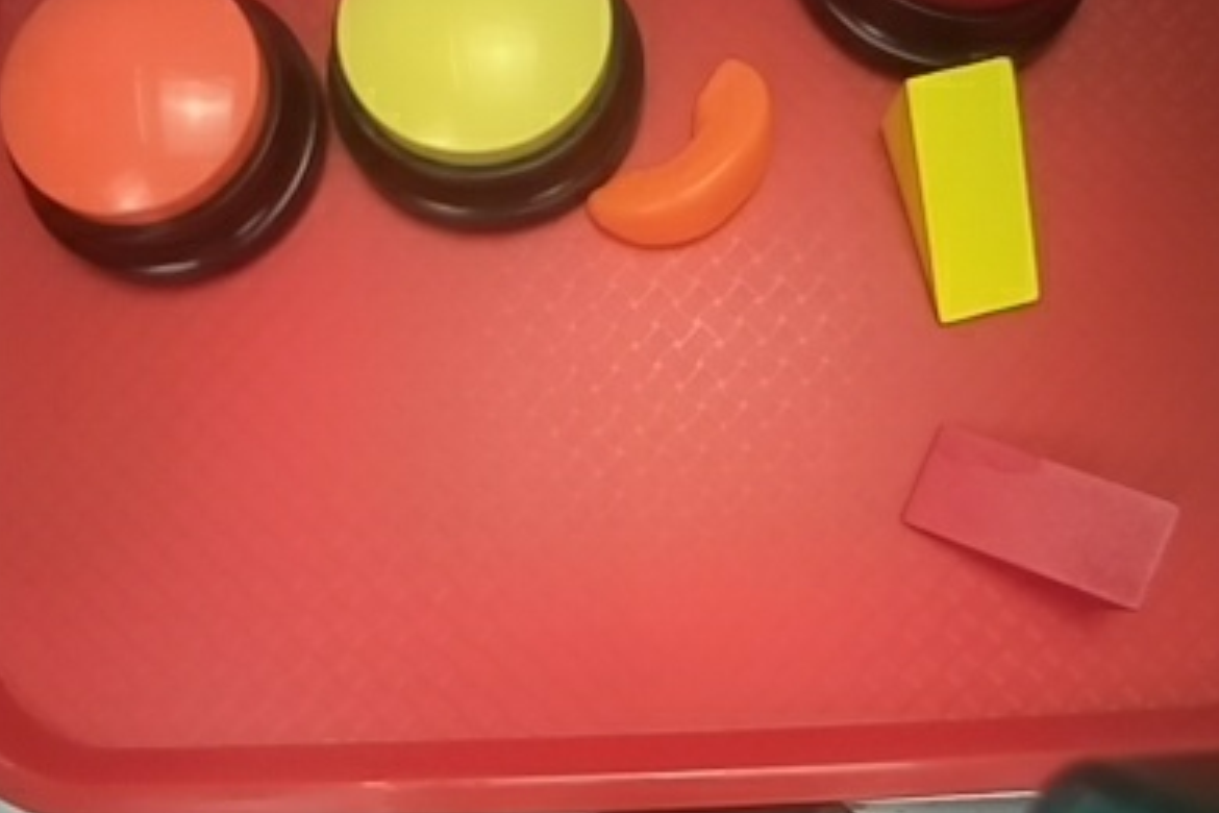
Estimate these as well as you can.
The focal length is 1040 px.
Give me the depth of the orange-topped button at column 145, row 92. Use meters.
0.28 m
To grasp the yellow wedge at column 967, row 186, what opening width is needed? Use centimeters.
4 cm
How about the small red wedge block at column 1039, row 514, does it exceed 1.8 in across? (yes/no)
no
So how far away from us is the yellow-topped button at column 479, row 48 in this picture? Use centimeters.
28 cm
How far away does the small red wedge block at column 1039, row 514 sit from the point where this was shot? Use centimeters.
29 cm
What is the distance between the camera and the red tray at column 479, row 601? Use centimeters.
30 cm
